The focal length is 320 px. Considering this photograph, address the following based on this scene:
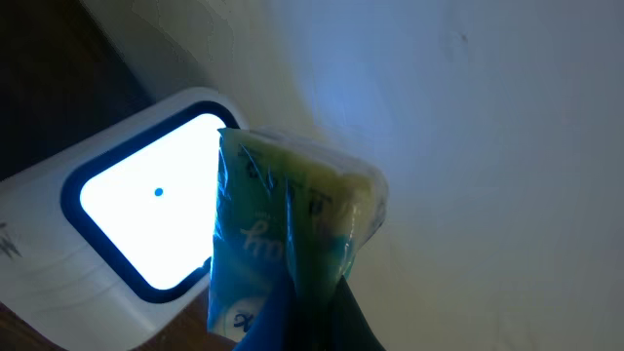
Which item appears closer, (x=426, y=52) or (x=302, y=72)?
(x=426, y=52)

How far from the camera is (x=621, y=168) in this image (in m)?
0.16

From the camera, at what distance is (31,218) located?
11.9 cm

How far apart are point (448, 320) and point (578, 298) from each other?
0.328 ft

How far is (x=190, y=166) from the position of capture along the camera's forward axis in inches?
6.35

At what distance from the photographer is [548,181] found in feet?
0.57

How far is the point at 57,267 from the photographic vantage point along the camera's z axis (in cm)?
12.4

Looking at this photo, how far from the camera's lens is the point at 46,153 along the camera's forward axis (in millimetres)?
175

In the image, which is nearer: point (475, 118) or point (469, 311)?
point (475, 118)

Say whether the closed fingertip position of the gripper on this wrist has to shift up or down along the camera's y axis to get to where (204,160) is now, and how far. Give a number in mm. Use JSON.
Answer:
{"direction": "up", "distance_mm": 42}

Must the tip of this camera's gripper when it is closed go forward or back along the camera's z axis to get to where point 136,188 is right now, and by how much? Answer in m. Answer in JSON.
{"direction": "forward", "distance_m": 0.049}

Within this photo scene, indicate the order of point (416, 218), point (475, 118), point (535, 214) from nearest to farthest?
point (475, 118)
point (535, 214)
point (416, 218)

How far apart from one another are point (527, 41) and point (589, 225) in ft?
0.39

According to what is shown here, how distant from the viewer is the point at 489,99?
0.16m

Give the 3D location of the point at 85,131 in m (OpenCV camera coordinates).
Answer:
(-0.138, -0.027, 0.194)

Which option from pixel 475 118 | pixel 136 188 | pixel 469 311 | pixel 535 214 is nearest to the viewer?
pixel 136 188

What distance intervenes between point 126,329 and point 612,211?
0.26 metres

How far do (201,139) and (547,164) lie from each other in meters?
0.19

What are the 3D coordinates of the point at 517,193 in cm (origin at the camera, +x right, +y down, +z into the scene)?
(12.3, 1.1, 18.6)

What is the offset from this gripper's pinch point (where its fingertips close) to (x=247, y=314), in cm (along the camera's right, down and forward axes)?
(-2.0, 1.1, 0.9)

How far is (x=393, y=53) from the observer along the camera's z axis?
16.3 centimetres

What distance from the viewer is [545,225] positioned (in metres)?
0.19

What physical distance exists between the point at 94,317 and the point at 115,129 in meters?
0.08

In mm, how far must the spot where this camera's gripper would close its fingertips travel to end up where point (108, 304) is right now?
98

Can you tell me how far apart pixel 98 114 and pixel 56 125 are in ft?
0.08

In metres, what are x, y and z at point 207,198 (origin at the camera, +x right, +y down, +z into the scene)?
(-0.054, 0.013, 0.168)
